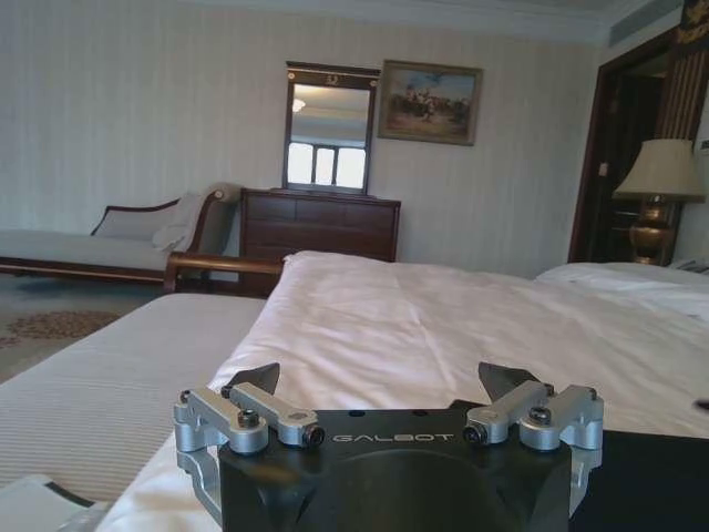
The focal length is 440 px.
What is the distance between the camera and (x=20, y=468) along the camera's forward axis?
59.6 cm

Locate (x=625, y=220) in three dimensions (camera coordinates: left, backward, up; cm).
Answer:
(-217.4, -352.9, 42.4)

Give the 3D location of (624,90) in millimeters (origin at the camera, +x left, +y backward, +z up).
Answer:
(-2087, -3398, 1424)

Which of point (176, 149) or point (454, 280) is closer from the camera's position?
point (454, 280)

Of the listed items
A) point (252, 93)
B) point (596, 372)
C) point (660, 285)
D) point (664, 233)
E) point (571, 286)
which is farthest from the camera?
point (252, 93)

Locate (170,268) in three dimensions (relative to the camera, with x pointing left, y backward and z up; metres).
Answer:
(0.729, -1.697, 0.013)

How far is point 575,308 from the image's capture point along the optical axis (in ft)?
3.443

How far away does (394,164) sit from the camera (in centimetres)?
359.9

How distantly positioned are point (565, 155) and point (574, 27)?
100.8 centimetres

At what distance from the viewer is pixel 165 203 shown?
11.479ft

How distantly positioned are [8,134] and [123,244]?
4.814 feet

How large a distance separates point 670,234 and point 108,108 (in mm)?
4002

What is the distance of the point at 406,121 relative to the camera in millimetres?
3536

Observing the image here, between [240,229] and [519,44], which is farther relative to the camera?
[519,44]

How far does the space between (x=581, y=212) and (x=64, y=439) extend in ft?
12.540

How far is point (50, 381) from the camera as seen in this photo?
84.8 centimetres

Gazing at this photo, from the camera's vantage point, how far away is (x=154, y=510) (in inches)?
12.15

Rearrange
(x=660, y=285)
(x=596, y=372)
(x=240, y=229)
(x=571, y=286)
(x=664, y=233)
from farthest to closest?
(x=240, y=229), (x=664, y=233), (x=571, y=286), (x=660, y=285), (x=596, y=372)

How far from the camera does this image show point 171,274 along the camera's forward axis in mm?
1692

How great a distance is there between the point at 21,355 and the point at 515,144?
3592 millimetres

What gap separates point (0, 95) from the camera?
338.2 centimetres

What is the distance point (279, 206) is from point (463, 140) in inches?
63.70
